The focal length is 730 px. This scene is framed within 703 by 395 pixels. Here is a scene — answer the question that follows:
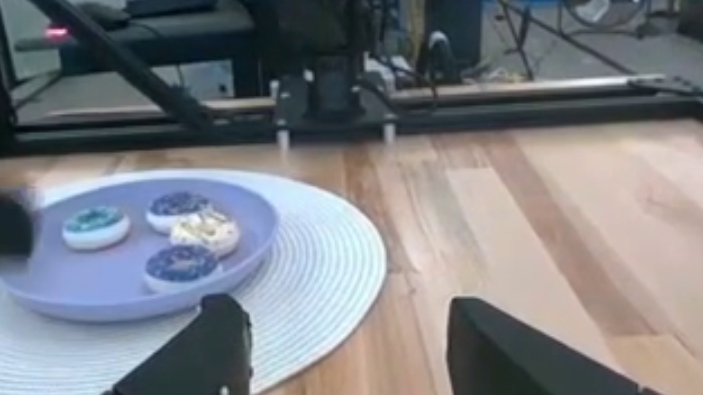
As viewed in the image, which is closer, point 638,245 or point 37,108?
point 638,245

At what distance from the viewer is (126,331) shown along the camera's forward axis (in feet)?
1.379

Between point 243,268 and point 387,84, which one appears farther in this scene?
point 387,84

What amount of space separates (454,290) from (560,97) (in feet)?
1.316

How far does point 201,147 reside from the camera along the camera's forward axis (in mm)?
740

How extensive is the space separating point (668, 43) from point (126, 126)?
3596 mm

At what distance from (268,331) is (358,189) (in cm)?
22.3

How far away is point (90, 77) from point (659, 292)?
670 mm

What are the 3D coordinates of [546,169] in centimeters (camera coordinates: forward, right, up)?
(64.8, 16.6, 2.4)

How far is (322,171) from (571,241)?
0.233 metres

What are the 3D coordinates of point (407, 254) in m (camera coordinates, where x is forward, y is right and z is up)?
(0.507, 0.037, -0.039)

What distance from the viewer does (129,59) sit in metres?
0.713

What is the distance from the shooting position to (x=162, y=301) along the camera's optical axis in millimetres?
418

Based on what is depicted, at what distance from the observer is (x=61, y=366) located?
15.32 inches

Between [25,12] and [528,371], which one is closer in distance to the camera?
[528,371]

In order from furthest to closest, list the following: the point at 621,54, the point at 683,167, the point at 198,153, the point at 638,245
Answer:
the point at 621,54 > the point at 198,153 > the point at 683,167 > the point at 638,245

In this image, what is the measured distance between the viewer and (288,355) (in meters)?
0.397

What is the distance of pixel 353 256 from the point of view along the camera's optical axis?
0.499 metres

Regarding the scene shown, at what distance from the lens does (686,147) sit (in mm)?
690

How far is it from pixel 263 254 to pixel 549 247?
0.639 ft

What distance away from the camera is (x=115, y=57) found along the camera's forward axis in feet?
2.316

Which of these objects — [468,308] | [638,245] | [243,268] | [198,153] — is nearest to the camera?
[468,308]

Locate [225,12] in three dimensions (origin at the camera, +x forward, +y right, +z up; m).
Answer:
(1.133, -0.199, 0.290)
